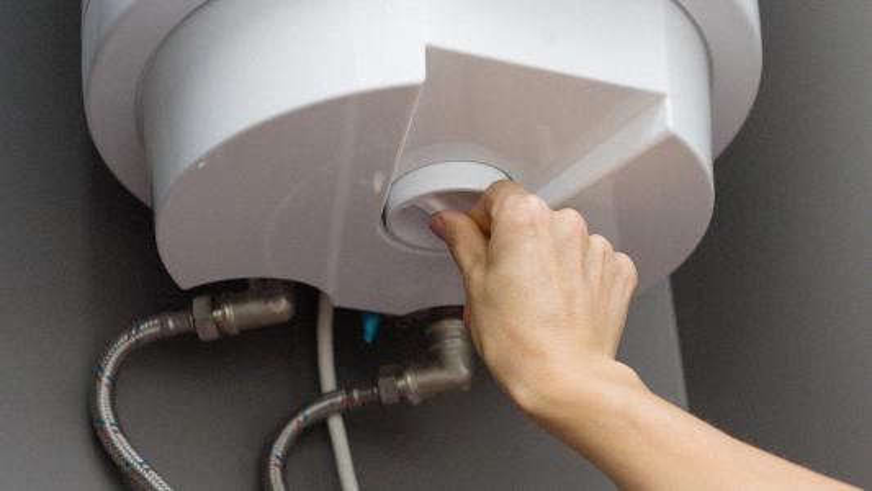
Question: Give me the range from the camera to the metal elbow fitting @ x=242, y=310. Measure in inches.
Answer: I'd say 36.3 in.

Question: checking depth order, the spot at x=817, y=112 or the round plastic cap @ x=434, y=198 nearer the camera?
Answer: The round plastic cap @ x=434, y=198 is in front.

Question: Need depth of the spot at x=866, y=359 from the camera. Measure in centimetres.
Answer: 93.3 cm, roughly.

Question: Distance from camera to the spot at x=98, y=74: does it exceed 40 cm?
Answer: yes

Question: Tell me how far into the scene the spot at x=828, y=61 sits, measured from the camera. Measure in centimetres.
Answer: Maybe 99.1 cm.

